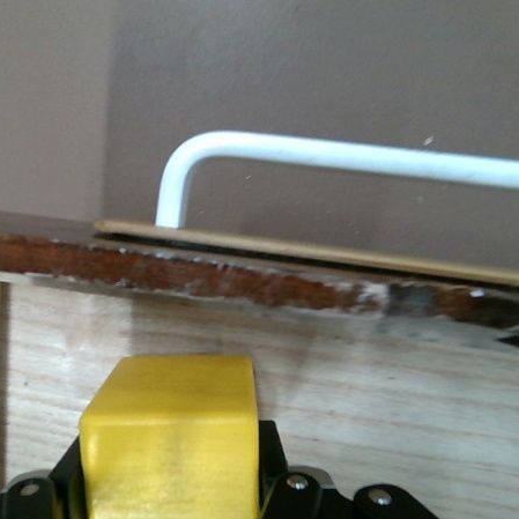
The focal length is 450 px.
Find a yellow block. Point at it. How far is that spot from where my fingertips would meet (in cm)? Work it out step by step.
Where the fingertips would meet: pixel (179, 442), depth ≈ 16.4 cm
Yellow block: pixel (169, 457), depth ≈ 12.5 cm
Forward = object depth − fingertip depth = 12.5 − 16.4 = -3.9 cm
Right of the fingertips ≈ 0.0 cm
Down from the fingertips ≈ -1.0 cm
Distance = √(forward² + right² + down²) = √((-3.9)² + 0.0² + (-1.0)²) = 4.0 cm
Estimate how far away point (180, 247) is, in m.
0.12
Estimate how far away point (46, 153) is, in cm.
27.8
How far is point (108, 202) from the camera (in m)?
0.28
